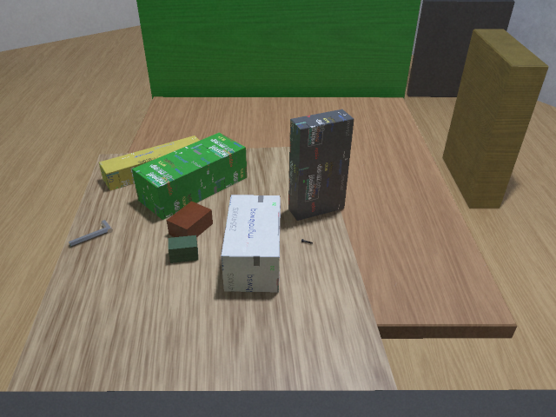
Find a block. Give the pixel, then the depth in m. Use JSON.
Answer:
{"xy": [182, 248], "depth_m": 0.713}

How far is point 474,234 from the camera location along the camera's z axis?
193.3cm

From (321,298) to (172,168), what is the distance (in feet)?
1.10

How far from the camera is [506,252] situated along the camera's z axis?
6.064ft

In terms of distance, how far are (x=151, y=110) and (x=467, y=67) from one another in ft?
4.91

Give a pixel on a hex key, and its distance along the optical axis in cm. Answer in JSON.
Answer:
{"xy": [92, 234], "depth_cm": 76.5}

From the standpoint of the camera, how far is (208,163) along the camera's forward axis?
82.4cm

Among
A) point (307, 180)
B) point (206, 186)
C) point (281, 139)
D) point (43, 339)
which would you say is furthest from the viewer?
point (281, 139)

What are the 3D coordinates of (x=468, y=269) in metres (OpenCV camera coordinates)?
(0.280, 0.090, 0.719)

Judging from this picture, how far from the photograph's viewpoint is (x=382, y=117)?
43.80 inches

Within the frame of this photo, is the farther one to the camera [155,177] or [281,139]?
[281,139]

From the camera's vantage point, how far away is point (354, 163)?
37.53 inches

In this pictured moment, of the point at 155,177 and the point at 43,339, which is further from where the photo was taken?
the point at 155,177

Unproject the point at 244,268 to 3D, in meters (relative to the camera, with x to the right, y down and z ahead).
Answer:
(-0.045, 0.079, 0.652)

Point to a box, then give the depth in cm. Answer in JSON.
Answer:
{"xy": [189, 174], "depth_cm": 80.4}

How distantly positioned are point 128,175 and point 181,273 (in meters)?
0.26

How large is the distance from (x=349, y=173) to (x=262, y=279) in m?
0.34

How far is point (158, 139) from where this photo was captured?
1.03 meters

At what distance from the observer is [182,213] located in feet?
2.54

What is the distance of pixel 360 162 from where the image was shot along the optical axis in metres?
0.96
